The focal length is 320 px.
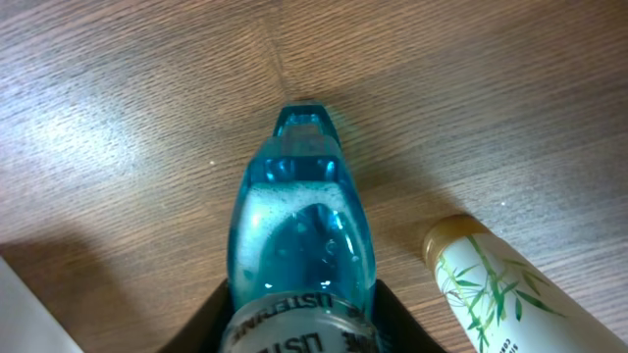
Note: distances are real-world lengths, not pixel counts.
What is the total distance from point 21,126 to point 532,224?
1.110 feet

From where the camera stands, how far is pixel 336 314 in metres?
0.064

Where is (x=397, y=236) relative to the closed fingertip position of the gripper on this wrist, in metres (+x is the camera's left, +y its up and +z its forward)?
(-0.061, -0.008, 0.127)

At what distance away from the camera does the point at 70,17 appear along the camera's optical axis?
6.83 inches

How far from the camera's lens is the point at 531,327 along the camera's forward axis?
128 mm

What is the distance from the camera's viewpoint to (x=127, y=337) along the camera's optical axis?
0.814ft

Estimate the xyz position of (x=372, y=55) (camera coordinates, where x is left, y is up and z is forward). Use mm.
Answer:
(-35, 69, 182)

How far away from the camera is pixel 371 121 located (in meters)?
0.195

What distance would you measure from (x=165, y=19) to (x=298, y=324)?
18.0 centimetres

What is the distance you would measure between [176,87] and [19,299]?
0.626 ft

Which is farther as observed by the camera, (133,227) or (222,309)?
(133,227)

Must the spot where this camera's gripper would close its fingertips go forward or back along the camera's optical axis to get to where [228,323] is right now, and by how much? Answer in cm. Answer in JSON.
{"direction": "back", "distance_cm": 2.6}

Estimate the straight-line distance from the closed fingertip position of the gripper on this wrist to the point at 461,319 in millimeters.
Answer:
115

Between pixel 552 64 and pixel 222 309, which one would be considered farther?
pixel 552 64

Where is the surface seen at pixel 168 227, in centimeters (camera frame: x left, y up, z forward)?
(9.8, -3.6, 21.7)

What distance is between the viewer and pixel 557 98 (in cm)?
19.2

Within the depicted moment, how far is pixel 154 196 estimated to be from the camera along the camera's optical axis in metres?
0.209

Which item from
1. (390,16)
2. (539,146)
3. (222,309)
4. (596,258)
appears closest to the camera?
(222,309)

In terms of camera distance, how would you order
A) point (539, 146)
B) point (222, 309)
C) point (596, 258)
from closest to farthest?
point (222, 309) → point (539, 146) → point (596, 258)

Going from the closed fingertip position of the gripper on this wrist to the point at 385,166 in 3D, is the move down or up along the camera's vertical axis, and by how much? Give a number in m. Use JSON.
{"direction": "up", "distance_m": 0.041}

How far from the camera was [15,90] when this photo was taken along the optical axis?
0.186 meters

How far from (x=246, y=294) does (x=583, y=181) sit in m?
0.239

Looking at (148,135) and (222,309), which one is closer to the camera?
(222,309)

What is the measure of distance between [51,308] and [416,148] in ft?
0.949

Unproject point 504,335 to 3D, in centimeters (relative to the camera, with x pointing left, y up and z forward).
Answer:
(-8.3, -6.9, 13.5)

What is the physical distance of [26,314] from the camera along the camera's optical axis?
0.223 metres

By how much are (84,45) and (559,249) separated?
336 millimetres
